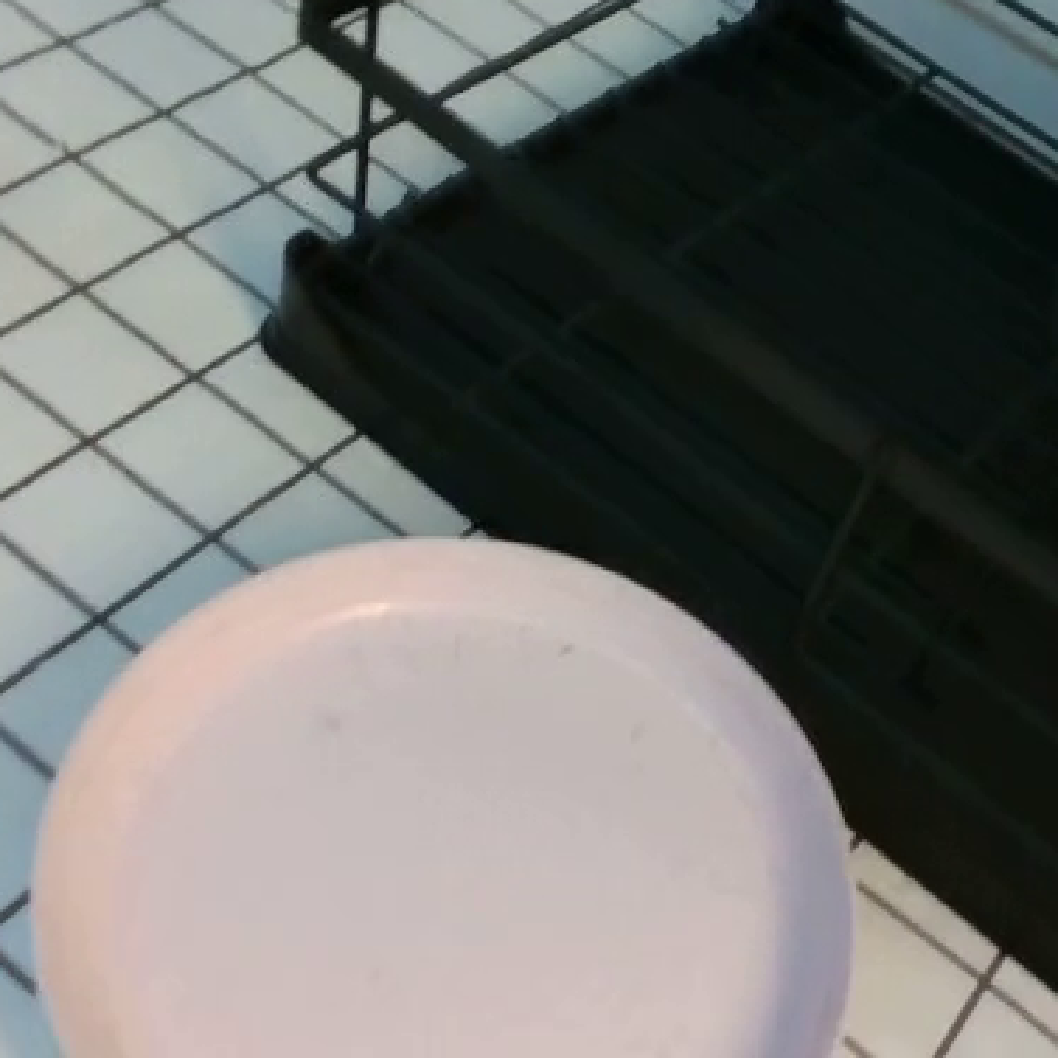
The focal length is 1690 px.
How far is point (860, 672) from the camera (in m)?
0.525
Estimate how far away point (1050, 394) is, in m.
0.641
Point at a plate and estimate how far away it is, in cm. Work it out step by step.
Pixel: (430, 792)
Endpoints: (51, 798), (832, 798)
Size in pixels = 832 - 51 = 781 px
True size ~ 19.7 cm
Depth = focal length * true size / size in pixels = 1690 * 19.7 / 781 = 42.6 cm
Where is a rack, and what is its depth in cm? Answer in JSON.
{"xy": [624, 349], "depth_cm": 59.1}
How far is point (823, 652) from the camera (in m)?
0.524
